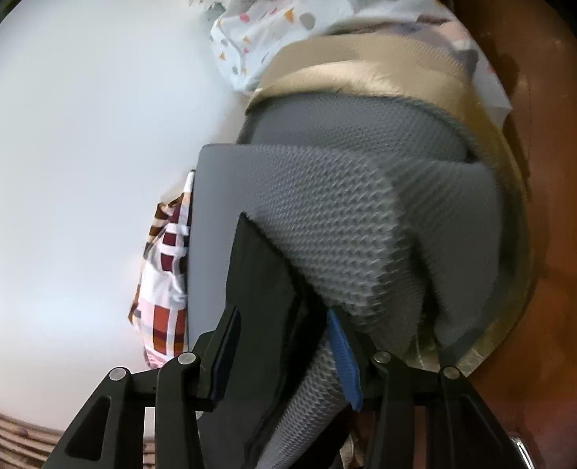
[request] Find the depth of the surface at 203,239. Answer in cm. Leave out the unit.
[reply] 44.2
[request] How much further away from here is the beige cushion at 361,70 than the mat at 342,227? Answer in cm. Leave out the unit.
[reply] 7.5
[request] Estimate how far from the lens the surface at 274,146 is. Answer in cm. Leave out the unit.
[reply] 20.7
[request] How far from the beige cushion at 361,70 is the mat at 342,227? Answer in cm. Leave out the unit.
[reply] 18.8
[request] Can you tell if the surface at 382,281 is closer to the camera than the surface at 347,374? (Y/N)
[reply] N
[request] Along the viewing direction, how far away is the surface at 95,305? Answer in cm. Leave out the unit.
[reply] 63.7
